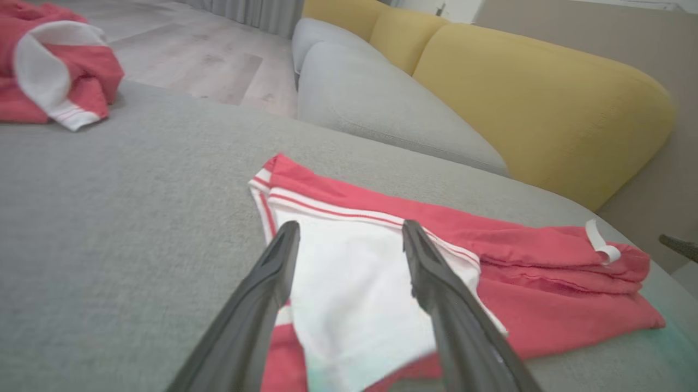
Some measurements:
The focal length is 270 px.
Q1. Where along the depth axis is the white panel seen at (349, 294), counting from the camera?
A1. around 15.2 cm

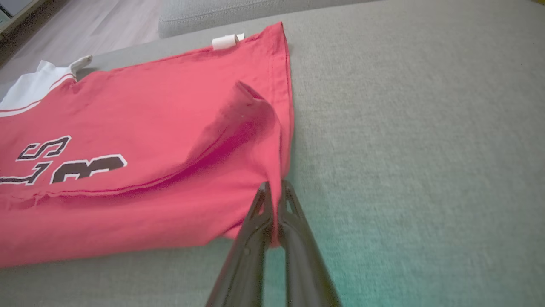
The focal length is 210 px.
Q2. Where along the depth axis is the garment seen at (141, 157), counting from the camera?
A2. around 16.6 cm

